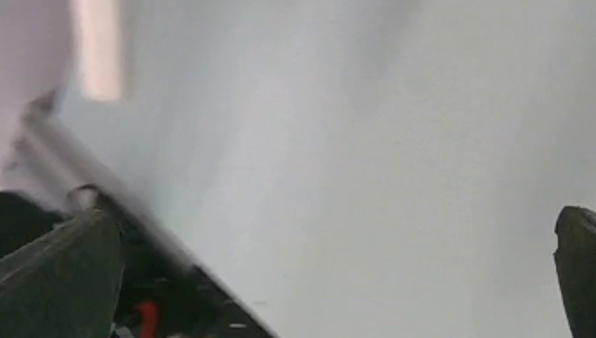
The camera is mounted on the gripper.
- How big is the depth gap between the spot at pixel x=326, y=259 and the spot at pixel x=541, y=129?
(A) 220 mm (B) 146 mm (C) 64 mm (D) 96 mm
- (D) 96 mm
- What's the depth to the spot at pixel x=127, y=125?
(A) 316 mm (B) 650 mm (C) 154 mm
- (B) 650 mm
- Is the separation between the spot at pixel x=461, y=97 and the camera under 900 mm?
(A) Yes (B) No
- (A) Yes
